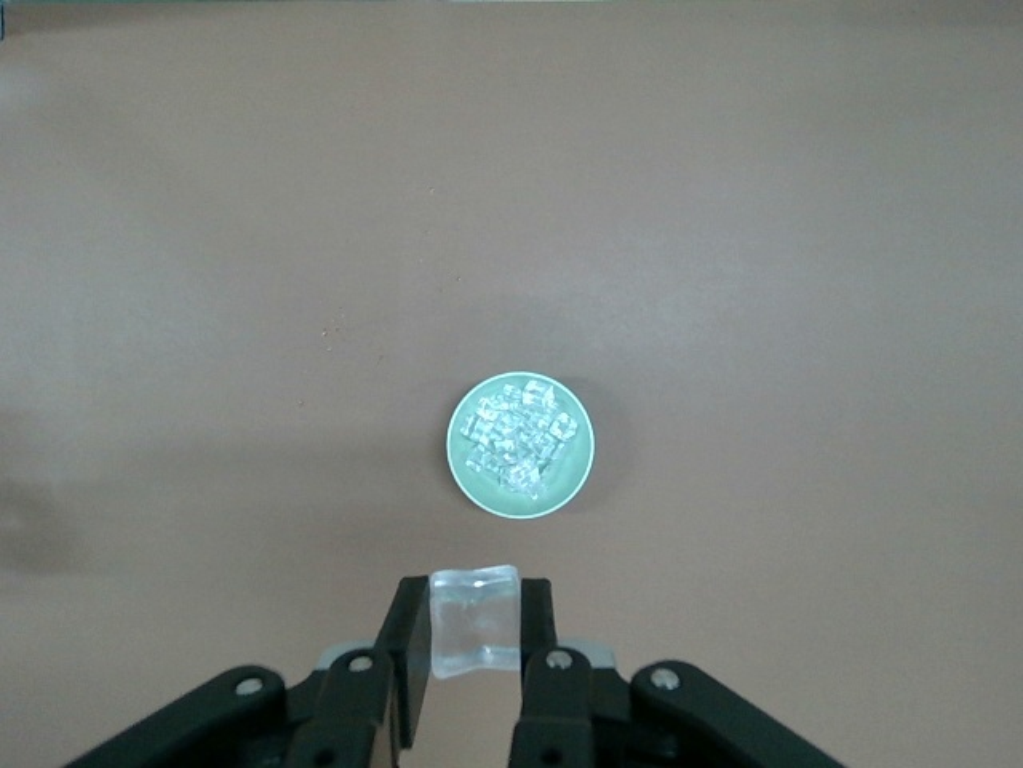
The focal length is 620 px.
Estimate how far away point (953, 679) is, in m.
0.614
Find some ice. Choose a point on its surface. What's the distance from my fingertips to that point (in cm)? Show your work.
Where the fingertips would meet: at (474, 612), depth ~ 16.4 cm
Ice: at (473, 604), depth ~ 14.9 cm
Ahead = object depth - fingertip depth = 14.9 - 16.4 = -1.5 cm
Right of the fingertips ~ 0.1 cm
Down from the fingertips ~ -0.7 cm
Distance = sqrt(ahead**2 + right**2 + down**2) = sqrt((-1.5)**2 + 0.1**2 + (-0.7)**2) = 1.7 cm
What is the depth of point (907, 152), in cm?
59.2
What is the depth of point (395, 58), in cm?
60.6
